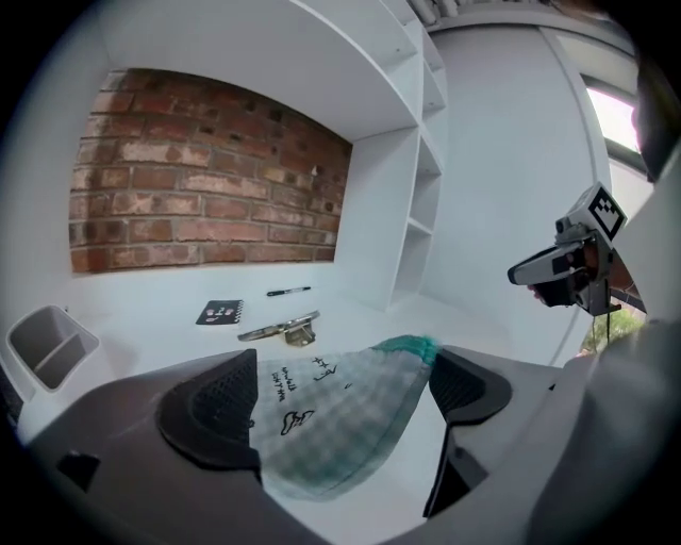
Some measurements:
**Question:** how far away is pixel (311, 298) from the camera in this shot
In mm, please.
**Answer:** About 430 mm

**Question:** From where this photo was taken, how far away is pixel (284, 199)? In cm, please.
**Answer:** About 44.7 cm

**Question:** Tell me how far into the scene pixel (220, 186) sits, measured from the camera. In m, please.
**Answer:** About 0.311 m

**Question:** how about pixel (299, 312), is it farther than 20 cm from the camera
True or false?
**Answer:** True

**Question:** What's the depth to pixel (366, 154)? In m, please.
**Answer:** About 0.423 m

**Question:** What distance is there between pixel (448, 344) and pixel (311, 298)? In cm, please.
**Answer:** About 35.5 cm

